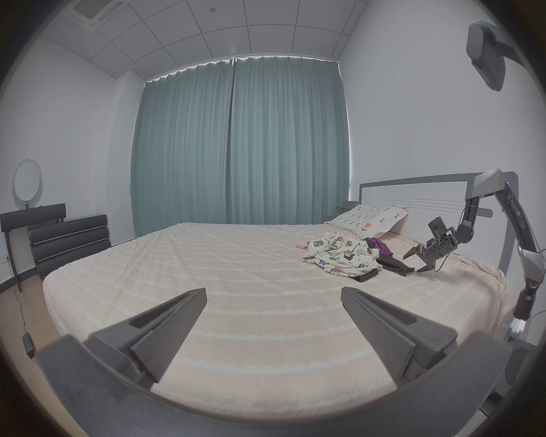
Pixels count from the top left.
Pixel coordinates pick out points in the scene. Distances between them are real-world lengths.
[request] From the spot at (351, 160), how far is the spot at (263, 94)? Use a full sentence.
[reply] Taking depth into account, the spot at (351, 160) and the spot at (263, 94) are 1.49 m apart.
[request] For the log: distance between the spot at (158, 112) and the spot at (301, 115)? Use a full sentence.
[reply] A straight line from the spot at (158, 112) to the spot at (301, 115) would be 2.21 m long.
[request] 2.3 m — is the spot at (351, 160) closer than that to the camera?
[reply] yes
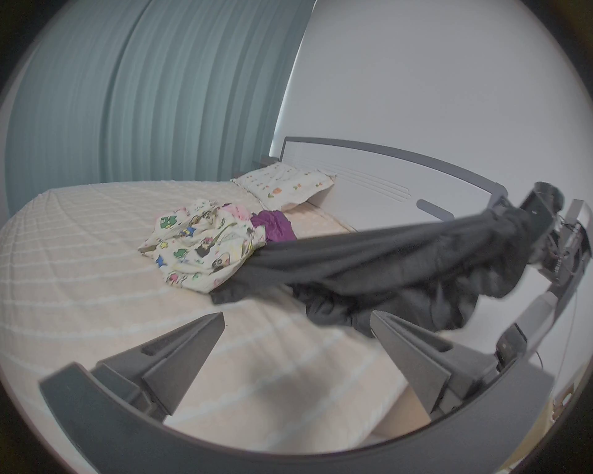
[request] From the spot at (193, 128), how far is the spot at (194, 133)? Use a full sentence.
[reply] Taking depth into account, the spot at (193, 128) and the spot at (194, 133) are 0.04 m apart.
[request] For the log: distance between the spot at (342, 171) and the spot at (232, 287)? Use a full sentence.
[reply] A straight line from the spot at (342, 171) to the spot at (232, 287) would be 0.80 m long.
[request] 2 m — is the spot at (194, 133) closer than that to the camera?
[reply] yes
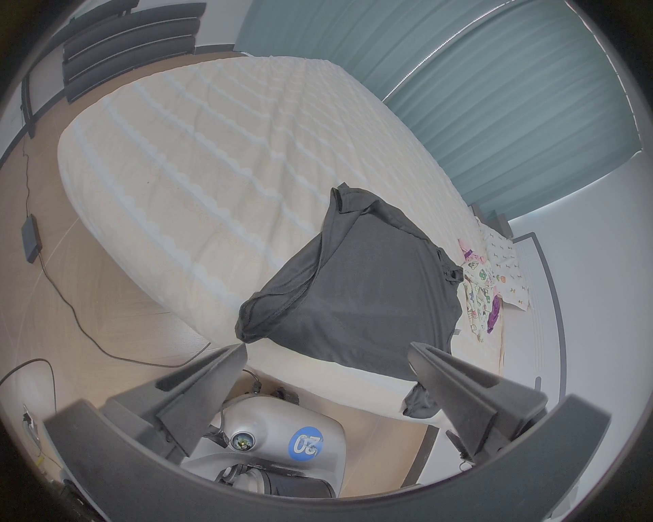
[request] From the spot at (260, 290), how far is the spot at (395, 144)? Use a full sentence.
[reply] Taking depth into account, the spot at (260, 290) and the spot at (395, 144) are 0.80 m apart.
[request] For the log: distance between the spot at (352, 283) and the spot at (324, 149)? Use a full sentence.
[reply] A straight line from the spot at (352, 283) to the spot at (324, 149) would be 0.30 m long.
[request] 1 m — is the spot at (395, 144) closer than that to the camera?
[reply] yes
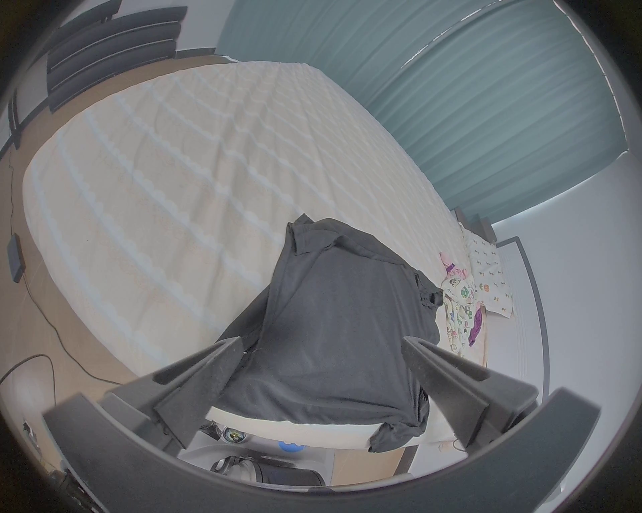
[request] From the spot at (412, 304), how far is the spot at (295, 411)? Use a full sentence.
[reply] Taking depth into account, the spot at (412, 304) and the spot at (295, 411) are 0.38 m apart.
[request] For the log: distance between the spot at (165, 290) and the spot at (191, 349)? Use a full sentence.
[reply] A straight line from the spot at (165, 290) to the spot at (191, 349) would be 0.08 m long.
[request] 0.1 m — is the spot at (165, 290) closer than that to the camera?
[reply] no
